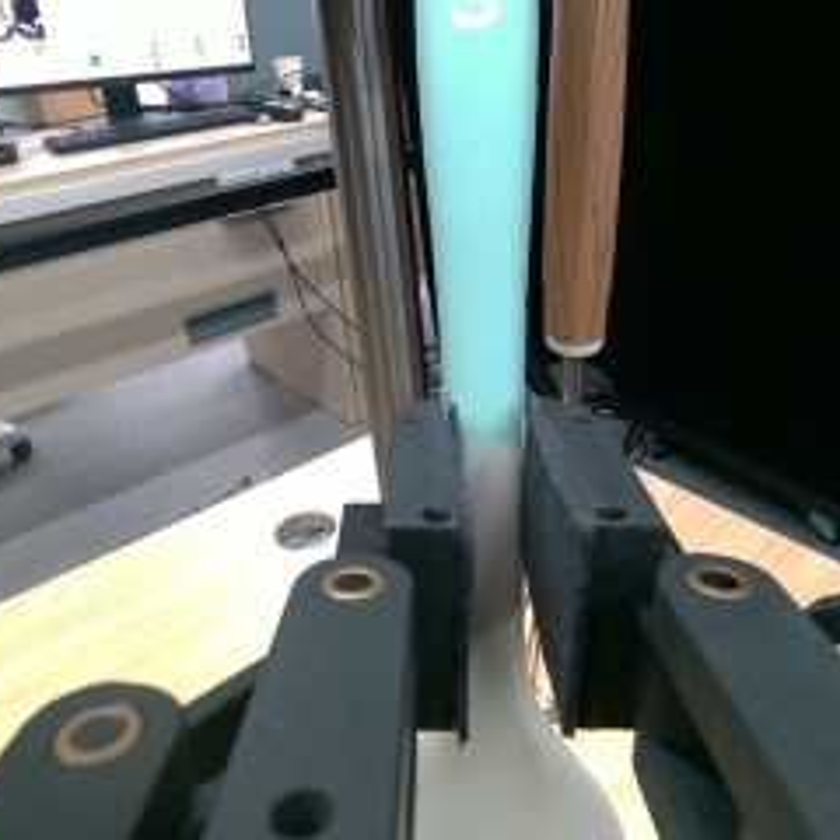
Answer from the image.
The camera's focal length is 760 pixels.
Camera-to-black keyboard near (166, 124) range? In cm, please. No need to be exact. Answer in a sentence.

The depth is 156cm.

